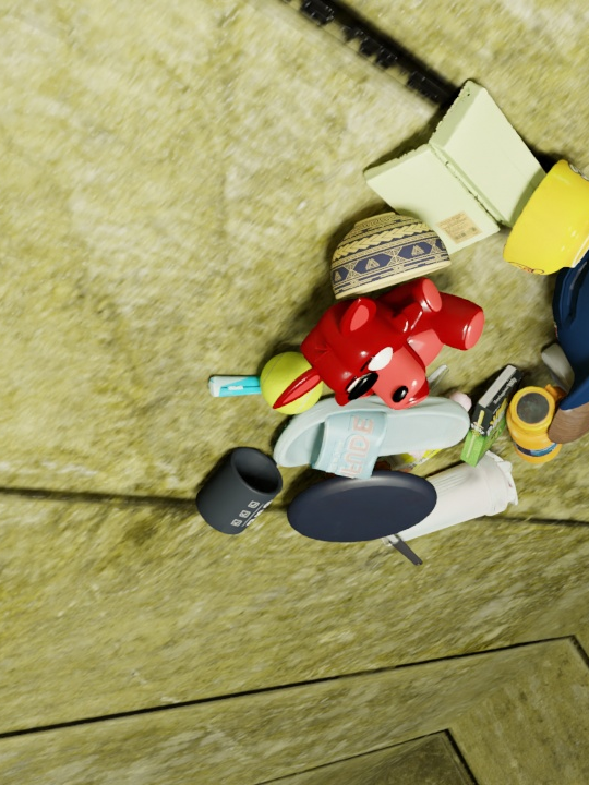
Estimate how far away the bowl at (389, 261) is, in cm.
93.2
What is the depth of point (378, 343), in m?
0.941
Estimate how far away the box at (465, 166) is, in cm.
94.2
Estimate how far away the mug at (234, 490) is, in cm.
118.3
